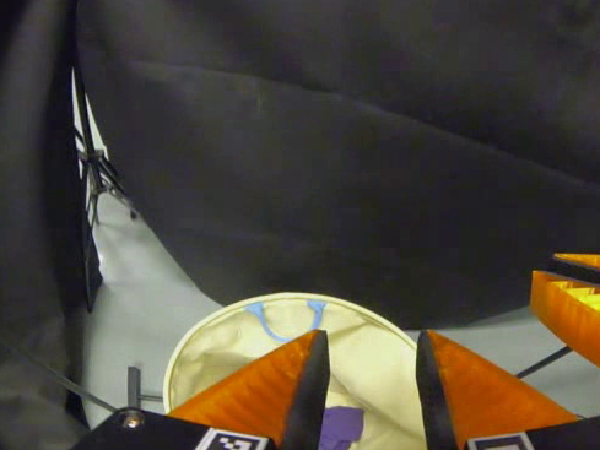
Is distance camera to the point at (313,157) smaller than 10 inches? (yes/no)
No.
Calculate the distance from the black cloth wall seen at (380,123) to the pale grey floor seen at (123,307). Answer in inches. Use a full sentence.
The black cloth wall seen at (380,123) and the pale grey floor seen at (123,307) sit about 32.5 inches from each other.
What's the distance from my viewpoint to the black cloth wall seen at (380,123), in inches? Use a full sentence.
Seen from the camera, the black cloth wall seen at (380,123) lies at a depth of 22.2 inches.
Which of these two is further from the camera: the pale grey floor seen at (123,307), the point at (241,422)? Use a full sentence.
Of the pair the pale grey floor seen at (123,307) and the point at (241,422), the one farther out is the pale grey floor seen at (123,307).
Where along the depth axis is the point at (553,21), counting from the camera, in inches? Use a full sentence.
Seen from the camera, the point at (553,21) lies at a depth of 15.0 inches.
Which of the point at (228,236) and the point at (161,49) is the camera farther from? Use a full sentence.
Of the point at (228,236) and the point at (161,49), the one with the larger depth is the point at (228,236).
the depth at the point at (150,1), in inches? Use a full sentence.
The point at (150,1) appears at a camera distance of 18.2 inches.
